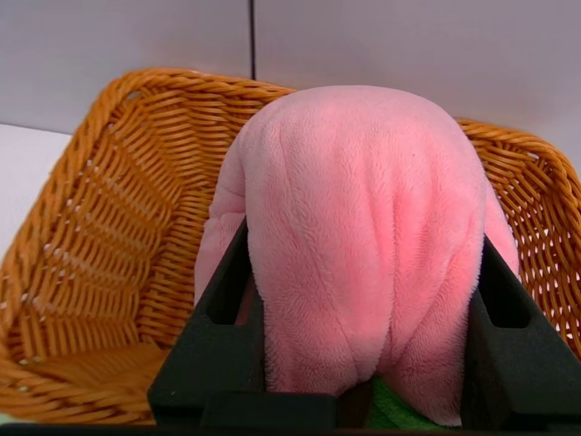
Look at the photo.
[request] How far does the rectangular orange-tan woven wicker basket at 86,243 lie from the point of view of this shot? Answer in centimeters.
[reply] 22.4 centimeters
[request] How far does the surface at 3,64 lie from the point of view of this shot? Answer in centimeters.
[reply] 27.8 centimeters
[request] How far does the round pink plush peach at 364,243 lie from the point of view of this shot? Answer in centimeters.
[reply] 8.3 centimeters
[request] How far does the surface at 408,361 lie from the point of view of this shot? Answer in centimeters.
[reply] 9.1 centimeters
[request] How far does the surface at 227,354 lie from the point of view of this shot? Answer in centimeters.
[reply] 7.8 centimeters
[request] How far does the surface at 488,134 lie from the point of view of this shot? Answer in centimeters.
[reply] 24.8 centimeters
